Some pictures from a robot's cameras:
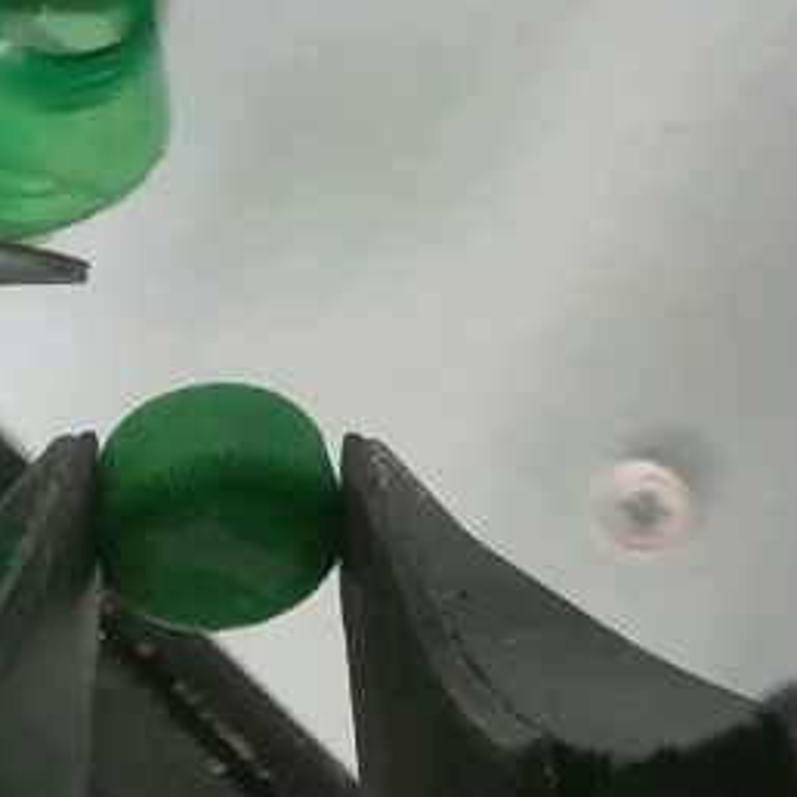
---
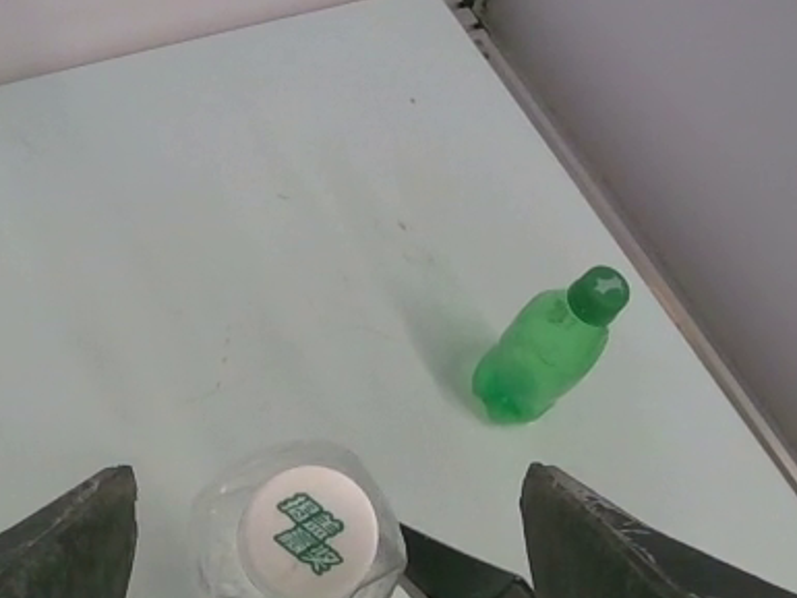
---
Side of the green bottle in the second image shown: right.
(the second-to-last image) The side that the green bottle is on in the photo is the left.
